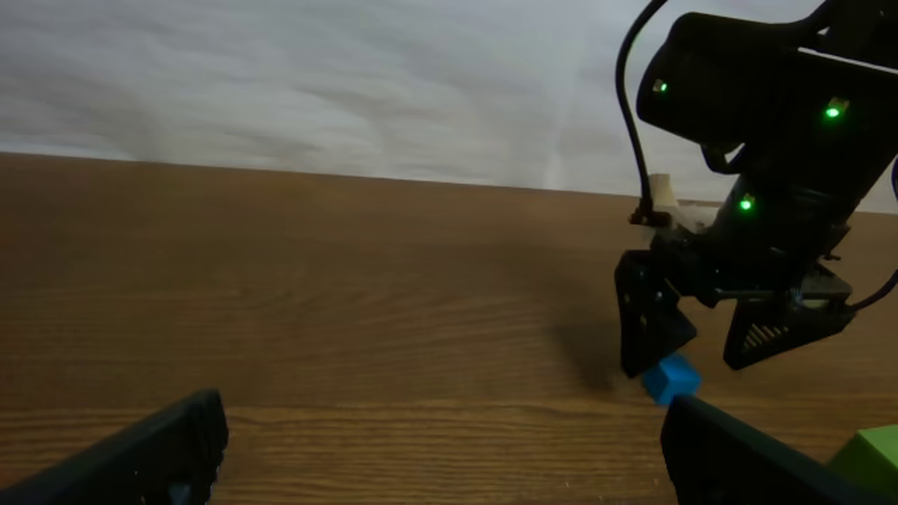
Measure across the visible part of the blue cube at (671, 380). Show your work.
Physical size ~ 3.8 cm
Opposite edges: (650, 395), (692, 367)
Apparent size = sqrt((692 - 650)**2 + (395 - 367)**2) = 50 px
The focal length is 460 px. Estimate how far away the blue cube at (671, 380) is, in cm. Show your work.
Distance from the camera = focal length * physical size / apparent size = 460 * 3.8 / 50 = 35.0 cm
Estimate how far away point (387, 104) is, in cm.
58.1
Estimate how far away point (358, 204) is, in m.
0.556
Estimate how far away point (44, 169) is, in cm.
53.0
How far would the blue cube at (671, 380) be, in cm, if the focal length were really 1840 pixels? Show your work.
Distance from the camera = focal length * physical size / apparent size = 1840 * 3.8 / 50 = 139.8 cm
